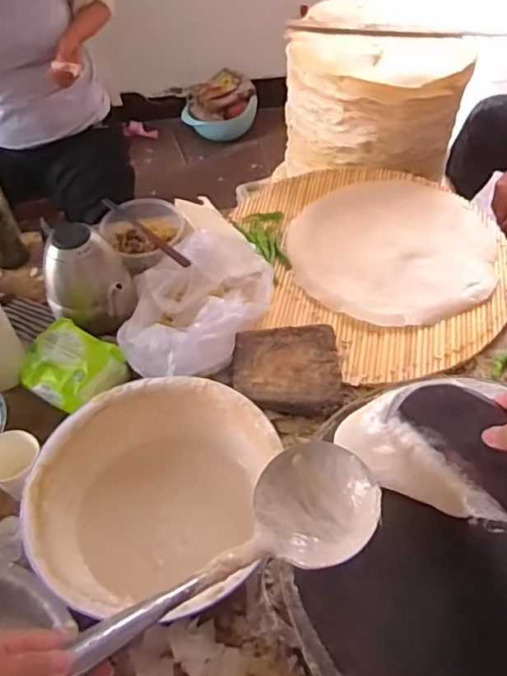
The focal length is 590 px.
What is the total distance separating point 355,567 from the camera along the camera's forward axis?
49.9 cm

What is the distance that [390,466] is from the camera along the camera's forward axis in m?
0.567

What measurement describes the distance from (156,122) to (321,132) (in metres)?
1.027

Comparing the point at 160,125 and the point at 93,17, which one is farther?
the point at 160,125

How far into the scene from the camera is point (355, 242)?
3.143ft

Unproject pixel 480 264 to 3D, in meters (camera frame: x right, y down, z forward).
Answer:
(0.354, -0.114, 0.913)

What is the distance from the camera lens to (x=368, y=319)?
0.861 meters

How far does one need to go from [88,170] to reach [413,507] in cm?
111.3

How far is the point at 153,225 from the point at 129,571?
22.42 inches

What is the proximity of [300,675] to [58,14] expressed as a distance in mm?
1337

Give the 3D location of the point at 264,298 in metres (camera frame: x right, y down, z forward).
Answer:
(0.017, -0.060, 0.890)

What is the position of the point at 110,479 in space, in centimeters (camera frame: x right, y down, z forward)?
(-17.0, 16.8, 69.4)

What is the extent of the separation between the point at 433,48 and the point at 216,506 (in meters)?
0.870

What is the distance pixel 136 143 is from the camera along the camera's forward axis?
188.9 centimetres

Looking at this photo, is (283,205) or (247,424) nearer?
(247,424)

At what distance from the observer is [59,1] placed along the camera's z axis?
50.25 inches

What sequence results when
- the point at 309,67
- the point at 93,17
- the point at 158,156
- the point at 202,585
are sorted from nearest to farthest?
the point at 202,585 < the point at 309,67 < the point at 93,17 < the point at 158,156

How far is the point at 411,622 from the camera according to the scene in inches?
19.06

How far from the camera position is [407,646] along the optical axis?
18.64 inches

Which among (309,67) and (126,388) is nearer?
(126,388)

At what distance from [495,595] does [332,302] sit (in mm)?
491

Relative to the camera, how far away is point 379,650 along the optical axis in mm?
470

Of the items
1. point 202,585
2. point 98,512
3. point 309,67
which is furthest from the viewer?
point 309,67
